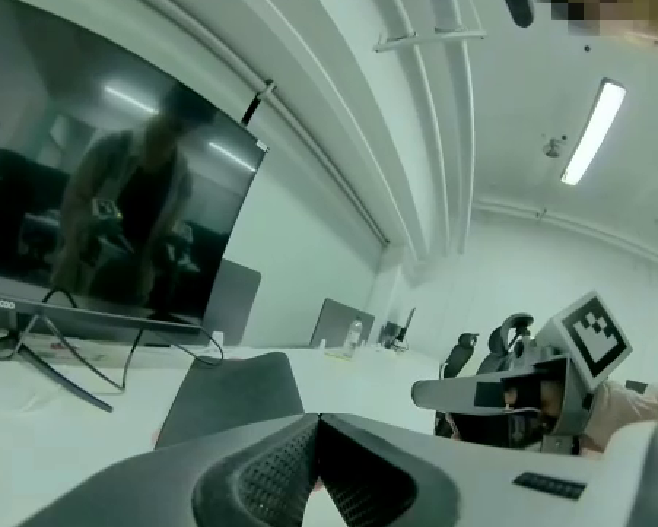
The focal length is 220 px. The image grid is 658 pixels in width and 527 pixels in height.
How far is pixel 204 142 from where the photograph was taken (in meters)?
0.301

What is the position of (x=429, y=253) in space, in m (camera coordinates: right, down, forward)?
(1.387, -0.169, 2.952)

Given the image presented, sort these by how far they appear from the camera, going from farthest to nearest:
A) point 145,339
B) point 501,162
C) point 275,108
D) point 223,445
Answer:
point 501,162 > point 275,108 > point 145,339 > point 223,445

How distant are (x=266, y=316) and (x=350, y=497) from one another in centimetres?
105.9

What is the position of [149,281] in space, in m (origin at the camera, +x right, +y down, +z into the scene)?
(-0.260, 0.016, 0.265)

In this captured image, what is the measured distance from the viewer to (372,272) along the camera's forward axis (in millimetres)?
2163

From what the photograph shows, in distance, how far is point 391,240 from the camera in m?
2.244

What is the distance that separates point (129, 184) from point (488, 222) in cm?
356.8

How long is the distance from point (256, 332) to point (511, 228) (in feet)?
11.000

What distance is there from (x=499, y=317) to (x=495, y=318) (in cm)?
5.8

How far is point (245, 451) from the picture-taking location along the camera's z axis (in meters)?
0.053

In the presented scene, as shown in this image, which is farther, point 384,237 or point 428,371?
point 384,237

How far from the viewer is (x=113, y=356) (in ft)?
0.917

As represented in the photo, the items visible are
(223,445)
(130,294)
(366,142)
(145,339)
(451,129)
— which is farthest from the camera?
(451,129)

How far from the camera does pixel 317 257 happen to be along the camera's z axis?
1.355m

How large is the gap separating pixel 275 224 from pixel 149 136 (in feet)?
2.634

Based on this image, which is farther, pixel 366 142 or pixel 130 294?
pixel 366 142

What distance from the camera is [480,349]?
7.404 ft

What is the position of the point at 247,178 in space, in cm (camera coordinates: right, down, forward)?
(-14.2, -15.4, 37.5)

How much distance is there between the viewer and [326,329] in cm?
101.7

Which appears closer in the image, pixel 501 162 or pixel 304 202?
pixel 304 202

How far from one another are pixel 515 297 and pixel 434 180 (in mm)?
1999

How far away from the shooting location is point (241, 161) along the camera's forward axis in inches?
14.11
